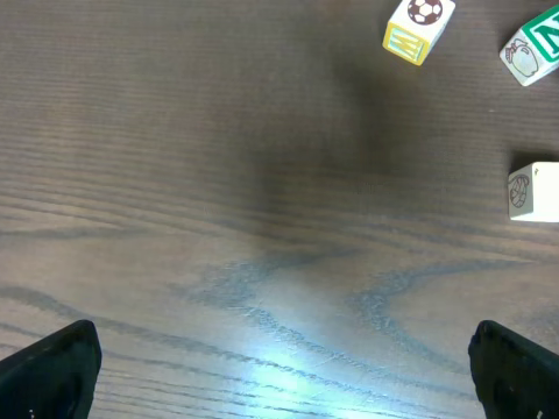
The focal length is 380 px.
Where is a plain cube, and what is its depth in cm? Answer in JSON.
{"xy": [549, 185], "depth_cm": 20.7}
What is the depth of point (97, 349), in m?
0.099
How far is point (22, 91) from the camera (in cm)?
29.1
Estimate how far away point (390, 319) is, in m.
0.236
